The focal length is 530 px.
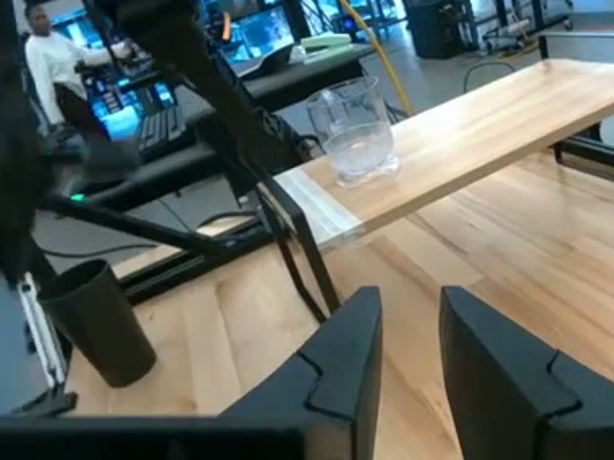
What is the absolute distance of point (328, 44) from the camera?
1199 millimetres

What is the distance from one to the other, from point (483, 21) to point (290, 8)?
3.08 m

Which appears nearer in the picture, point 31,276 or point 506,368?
point 506,368

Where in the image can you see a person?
(54, 52)

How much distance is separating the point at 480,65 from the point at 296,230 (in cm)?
365.8

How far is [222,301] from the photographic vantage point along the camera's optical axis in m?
0.71

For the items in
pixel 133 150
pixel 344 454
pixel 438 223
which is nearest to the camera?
pixel 344 454

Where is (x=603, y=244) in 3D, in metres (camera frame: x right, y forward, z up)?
(0.312, 0.516, -0.016)

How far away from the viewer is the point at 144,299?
790mm

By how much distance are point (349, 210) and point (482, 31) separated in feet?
13.88

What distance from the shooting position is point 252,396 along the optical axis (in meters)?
0.06

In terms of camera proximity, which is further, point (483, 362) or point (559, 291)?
point (559, 291)

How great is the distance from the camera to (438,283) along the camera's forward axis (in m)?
0.57

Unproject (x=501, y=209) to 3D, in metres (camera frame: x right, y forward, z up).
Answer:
(0.252, 0.651, 0.027)

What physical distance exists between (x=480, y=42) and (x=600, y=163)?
3.86 metres

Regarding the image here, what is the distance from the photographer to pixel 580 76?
550 mm

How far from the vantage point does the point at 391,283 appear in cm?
60.0

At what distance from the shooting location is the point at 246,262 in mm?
786
